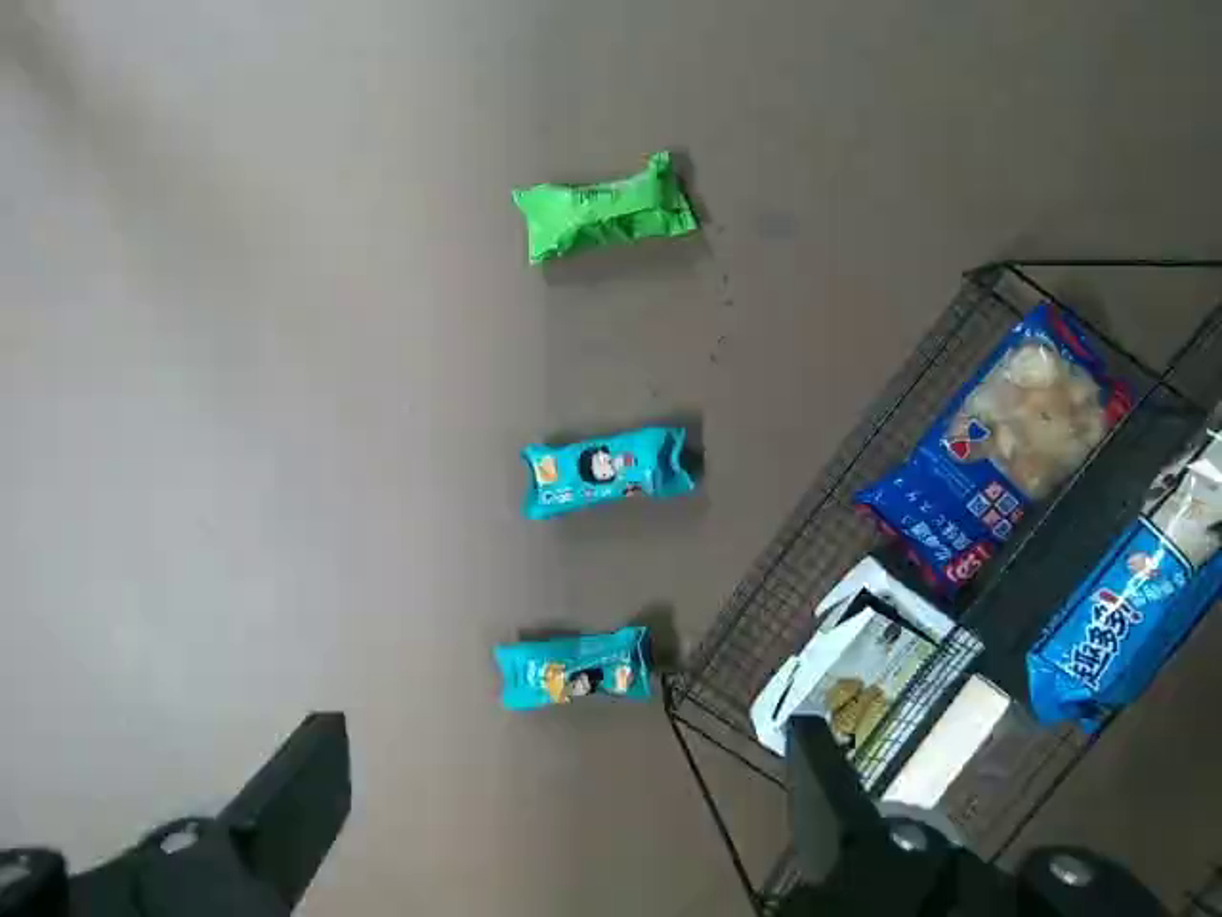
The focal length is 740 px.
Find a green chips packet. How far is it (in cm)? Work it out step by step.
Position in the image: (569, 218)
Edges: (527, 231), (681, 191)
Size in pixels = √((681 - 527)² + (231 - 191)²) = 159 px
True size ≈ 11.5 cm
Distance = focal length · true size / size in pixels = 740 · 11.5 / 159 = 53.5 cm
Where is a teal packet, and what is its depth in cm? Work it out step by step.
Position in the image: (545, 673)
Edges: (502, 675), (647, 661)
Size in pixels = √((647 - 502)² + (675 - 661)²) = 146 px
True size ≈ 11.2 cm
Distance = focal length · true size / size in pixels = 740 · 11.2 / 146 = 56.8 cm
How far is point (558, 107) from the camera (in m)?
0.55
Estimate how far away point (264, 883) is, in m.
0.10
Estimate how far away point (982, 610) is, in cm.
55.8
